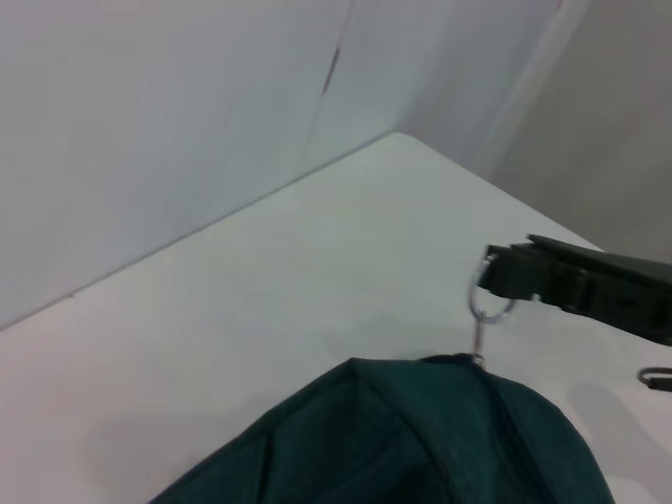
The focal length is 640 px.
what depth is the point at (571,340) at 58.8 centimeters
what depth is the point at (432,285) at 58.3 centimeters
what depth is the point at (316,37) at 49.8 centimeters
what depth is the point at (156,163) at 43.5 centimeters
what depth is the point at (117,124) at 37.9 centimeters
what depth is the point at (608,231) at 145.6 centimeters
